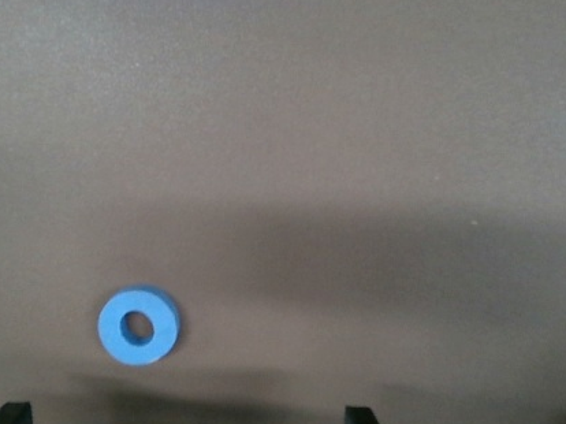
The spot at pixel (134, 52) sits 15.9 cm from the camera.
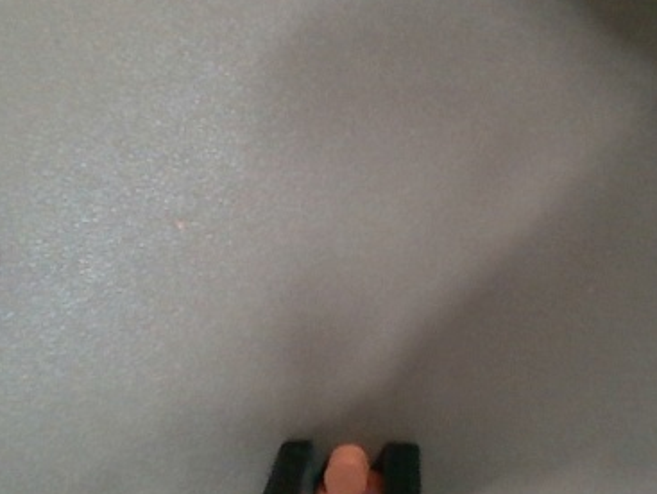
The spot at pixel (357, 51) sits 13.9 cm from the camera.
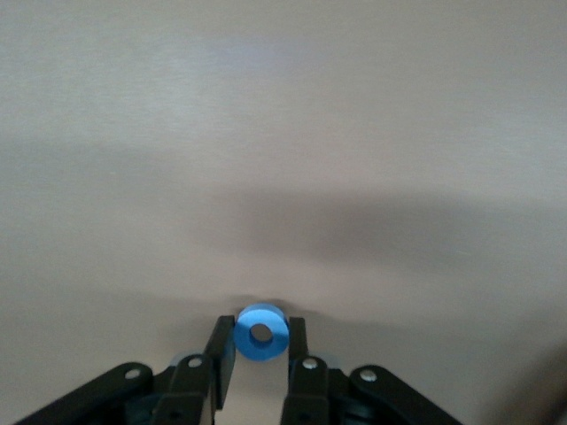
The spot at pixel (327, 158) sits 15.9 cm from the camera.
